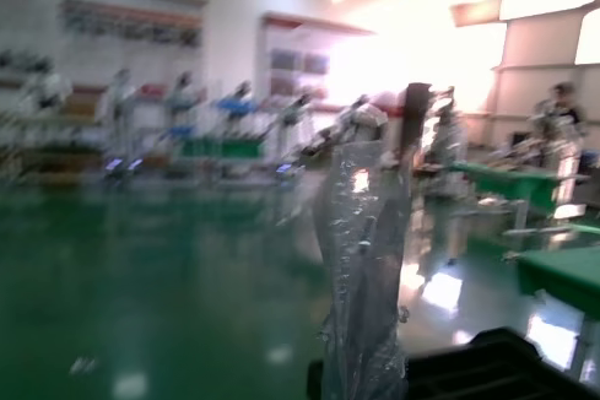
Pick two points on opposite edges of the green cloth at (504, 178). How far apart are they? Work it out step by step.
Physical size ~ 122.2 cm
Edges: (454, 163), (553, 194)
Size in the image = sqrt((553 - 454)**2 + (194 - 163)**2) = 104 px
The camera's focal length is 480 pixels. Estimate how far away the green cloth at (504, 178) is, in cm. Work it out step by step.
Depth = focal length * physical size / size in the image = 480 * 122.2 / 104 = 564.0 cm
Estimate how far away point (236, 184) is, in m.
6.588
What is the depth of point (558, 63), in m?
6.495
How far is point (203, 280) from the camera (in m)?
3.338
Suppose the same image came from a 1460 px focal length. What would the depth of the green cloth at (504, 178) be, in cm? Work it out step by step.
Depth = focal length * physical size / size in the image = 1460 * 122.2 / 104 = 1715.5 cm
